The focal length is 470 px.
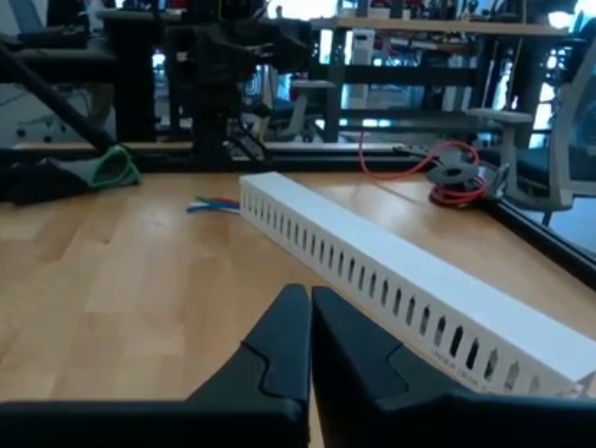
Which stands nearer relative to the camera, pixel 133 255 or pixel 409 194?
pixel 133 255

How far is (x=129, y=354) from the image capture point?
0.349 m

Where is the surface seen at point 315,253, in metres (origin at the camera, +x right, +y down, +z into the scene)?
(0.017, 0.030, 0.482)

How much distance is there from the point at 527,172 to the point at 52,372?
6.715ft

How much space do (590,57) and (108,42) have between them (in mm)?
1762

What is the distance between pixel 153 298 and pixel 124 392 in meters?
0.116

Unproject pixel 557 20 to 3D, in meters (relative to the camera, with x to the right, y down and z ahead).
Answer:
(1.473, -1.155, 2.805)

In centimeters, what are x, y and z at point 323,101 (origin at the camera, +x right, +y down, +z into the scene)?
(13.0, -62.9, 245.9)

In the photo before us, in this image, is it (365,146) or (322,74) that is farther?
(322,74)

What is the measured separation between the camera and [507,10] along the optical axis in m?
2.868

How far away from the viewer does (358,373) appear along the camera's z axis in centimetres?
6.7

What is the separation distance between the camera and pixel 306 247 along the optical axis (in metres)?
0.492

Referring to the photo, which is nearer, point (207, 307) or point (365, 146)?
point (207, 307)

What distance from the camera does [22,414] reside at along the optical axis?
0.035m

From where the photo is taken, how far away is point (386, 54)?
125.16 inches

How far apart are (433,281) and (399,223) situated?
0.799 ft

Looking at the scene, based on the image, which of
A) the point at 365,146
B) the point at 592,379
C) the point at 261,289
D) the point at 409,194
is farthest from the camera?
the point at 365,146

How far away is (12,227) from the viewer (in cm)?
52.1

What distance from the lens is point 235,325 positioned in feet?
1.295

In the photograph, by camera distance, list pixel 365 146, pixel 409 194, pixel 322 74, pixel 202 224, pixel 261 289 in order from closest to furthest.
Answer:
pixel 261 289 < pixel 202 224 < pixel 409 194 < pixel 365 146 < pixel 322 74

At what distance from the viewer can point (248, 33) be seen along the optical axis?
0.576 m

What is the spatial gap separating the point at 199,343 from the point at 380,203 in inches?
15.17

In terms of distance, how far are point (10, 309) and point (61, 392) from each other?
12.1 cm
